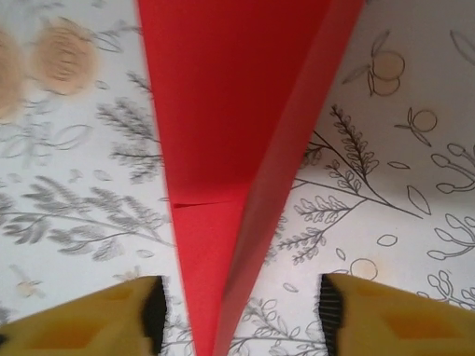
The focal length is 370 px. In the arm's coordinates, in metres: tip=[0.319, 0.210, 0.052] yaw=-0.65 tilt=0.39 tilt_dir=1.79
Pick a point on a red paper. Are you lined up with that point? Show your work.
Red paper: at (249, 10)
Going straight down, the gripper lands at: (273, 233)
Gap right in the picture ~ -0.007 m
Gap up in the picture ~ 0.075 m
Picture right, in the arm's axes = (cos(yaw), sin(yaw)) = (cos(-0.65), sin(-0.65)) = (0.796, -0.605)
Picture up, in the arm's axes = (-sin(yaw), cos(yaw)) = (0.605, 0.796)
Move = gap right * picture right + gap up * picture up = -0.007 * (0.796, -0.605) + 0.075 * (0.605, 0.796) = (0.040, 0.064) m
Goal = tip + move = (0.319, 0.210) + (0.040, 0.064) = (0.359, 0.274) m
Distance to move = sqrt(0.040**2 + 0.064**2) = 0.075 m
Lined up (within 0.02 m)? 0.075 >= 0.02, so no
